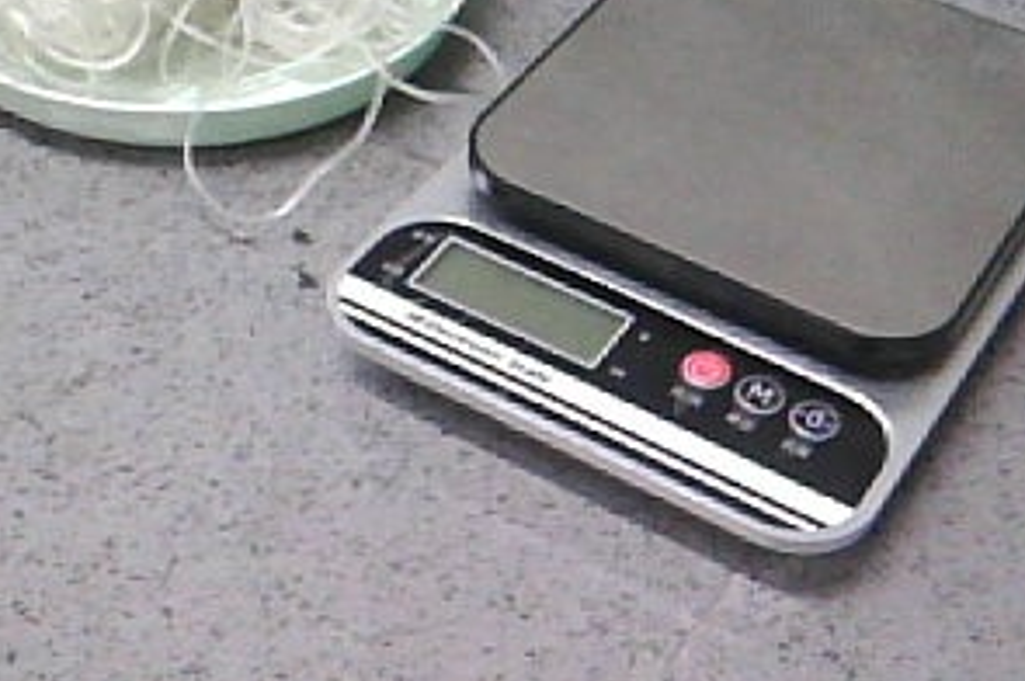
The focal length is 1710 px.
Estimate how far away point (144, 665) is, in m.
0.378
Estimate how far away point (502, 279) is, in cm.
43.2
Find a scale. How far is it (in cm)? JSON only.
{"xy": [720, 255], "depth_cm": 42.2}
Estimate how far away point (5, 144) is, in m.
0.493
